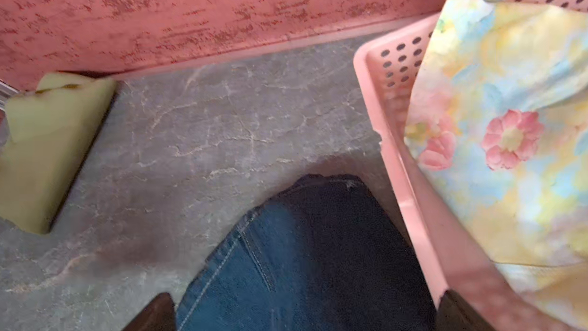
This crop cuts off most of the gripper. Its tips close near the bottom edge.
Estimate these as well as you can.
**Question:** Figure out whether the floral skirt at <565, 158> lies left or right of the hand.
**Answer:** right

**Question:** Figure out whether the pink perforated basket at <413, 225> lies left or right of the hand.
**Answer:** right

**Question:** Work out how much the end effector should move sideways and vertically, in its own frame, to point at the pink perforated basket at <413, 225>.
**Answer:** right by 7.2 cm and down by 5.5 cm

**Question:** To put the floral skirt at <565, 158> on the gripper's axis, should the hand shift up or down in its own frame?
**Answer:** down

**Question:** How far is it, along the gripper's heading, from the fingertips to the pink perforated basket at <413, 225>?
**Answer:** around 9.8 cm

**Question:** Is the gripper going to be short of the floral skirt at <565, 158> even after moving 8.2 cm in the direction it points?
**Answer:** yes

